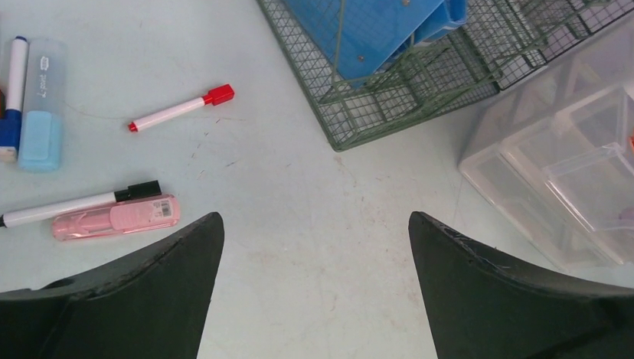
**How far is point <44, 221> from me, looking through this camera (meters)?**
0.239 meters, roughly.

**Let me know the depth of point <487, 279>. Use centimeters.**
I'd estimate 8.0 centimeters.

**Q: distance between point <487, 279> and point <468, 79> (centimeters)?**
Somewhere around 56.4 centimeters.

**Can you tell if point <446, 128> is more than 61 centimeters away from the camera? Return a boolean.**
false

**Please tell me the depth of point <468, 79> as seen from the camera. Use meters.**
I'd say 0.561 meters.

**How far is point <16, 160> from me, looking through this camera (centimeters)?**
Approximately 24.6 centimeters.

